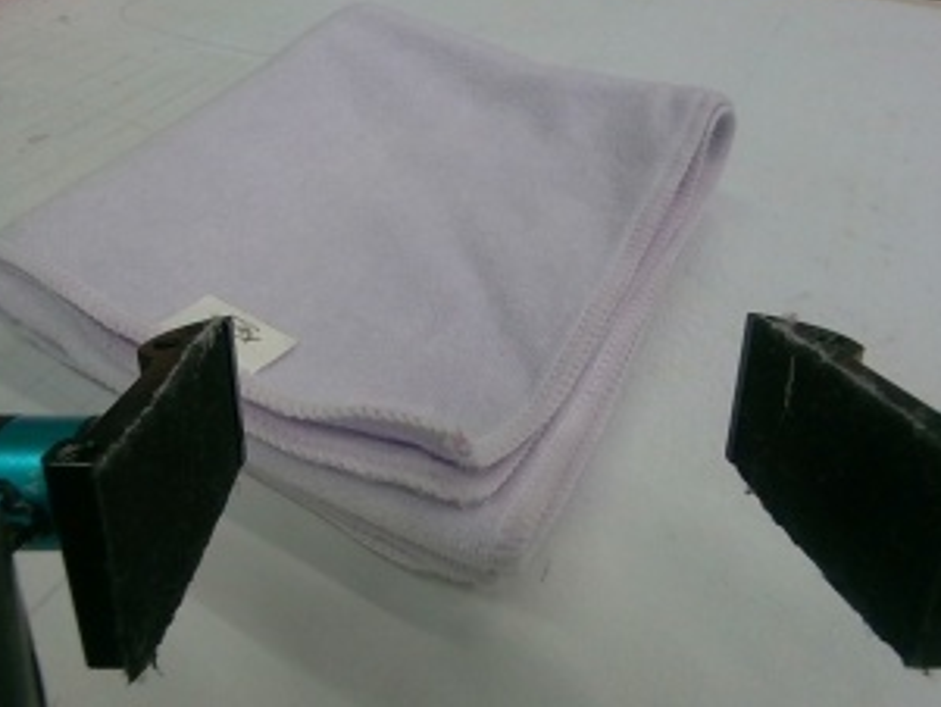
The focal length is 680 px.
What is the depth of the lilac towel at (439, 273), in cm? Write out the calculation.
Real span ≈ 15.9 cm
Edges: (150, 142), (628, 360)
Span in pixels = √((628 − 150)² + (360 − 142)²) = 525 px
Depth = focal length × real span / span in pixels = 680 × 15.9 / 525 = 20.6 cm
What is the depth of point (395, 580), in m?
0.158
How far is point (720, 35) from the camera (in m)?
0.351
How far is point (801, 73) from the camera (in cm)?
31.9
